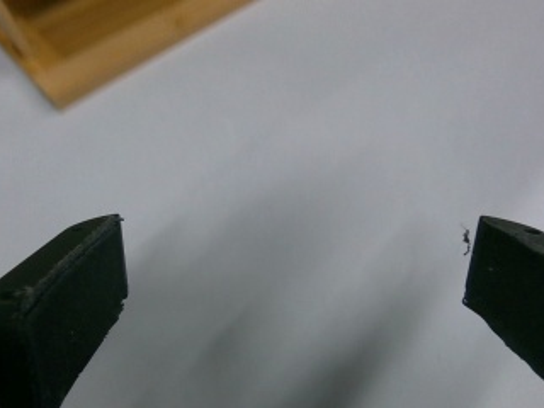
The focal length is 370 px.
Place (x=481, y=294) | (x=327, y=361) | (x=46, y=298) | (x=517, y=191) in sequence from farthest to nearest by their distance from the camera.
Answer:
(x=517, y=191) → (x=327, y=361) → (x=481, y=294) → (x=46, y=298)

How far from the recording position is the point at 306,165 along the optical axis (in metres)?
0.17

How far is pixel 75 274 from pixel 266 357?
8.3cm

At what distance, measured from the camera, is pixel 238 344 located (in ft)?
0.44

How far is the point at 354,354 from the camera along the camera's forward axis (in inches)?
5.19

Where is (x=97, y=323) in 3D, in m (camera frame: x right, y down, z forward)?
(-0.036, 0.025, 0.076)

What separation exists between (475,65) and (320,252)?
0.14 meters

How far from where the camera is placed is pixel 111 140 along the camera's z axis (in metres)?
0.17

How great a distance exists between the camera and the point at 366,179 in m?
0.17

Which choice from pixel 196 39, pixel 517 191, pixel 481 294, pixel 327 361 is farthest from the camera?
pixel 196 39

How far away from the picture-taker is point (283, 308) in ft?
0.46

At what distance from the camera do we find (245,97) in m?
0.19

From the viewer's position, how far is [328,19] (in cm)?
22.2

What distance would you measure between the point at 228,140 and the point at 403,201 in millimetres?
85

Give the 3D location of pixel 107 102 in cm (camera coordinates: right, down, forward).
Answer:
(-8.4, -5.2, 18.6)

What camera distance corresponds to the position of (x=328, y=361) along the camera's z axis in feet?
0.43

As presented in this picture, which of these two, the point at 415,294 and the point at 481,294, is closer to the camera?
the point at 481,294

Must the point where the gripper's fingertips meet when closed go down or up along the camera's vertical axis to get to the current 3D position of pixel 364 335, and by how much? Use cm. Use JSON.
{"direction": "down", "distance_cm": 4.1}

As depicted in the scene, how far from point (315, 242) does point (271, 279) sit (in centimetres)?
2.4

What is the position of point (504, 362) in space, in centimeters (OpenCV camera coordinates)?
(8.2, 5.6, 13.1)

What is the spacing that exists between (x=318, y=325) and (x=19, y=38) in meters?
0.20

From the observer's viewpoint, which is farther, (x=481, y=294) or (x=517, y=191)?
(x=517, y=191)

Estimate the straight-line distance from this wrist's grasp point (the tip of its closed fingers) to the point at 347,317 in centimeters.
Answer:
4.7

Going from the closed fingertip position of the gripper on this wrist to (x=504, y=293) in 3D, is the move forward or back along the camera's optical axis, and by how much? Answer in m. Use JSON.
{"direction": "back", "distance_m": 0.038}

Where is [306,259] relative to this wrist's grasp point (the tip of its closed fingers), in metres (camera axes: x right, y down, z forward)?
(0.007, 0.015, 0.035)

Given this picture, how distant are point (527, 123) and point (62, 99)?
232 millimetres
